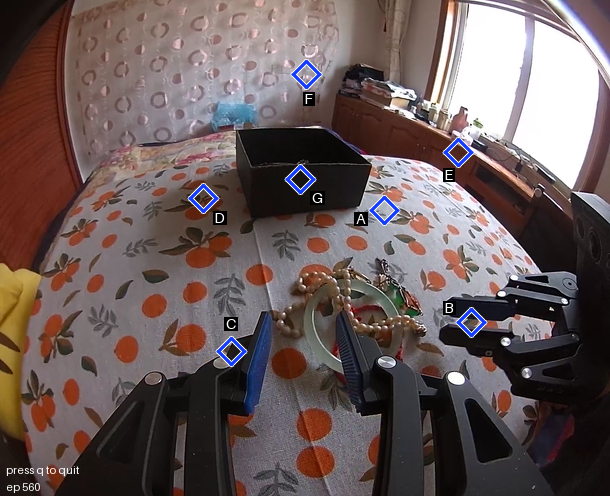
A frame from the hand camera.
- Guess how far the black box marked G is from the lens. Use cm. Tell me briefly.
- 21.1 cm.
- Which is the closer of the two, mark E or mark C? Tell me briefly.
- Looks like mark C.
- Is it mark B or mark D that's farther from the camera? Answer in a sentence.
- That would be mark D.
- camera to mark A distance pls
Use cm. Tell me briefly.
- About 27.0 cm from the camera.
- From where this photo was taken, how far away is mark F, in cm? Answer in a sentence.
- The camera is 159.9 cm from mark F.
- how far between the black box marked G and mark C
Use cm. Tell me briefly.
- ~16.9 cm
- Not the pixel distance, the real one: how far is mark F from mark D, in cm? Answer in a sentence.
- It's about 207.0 cm.
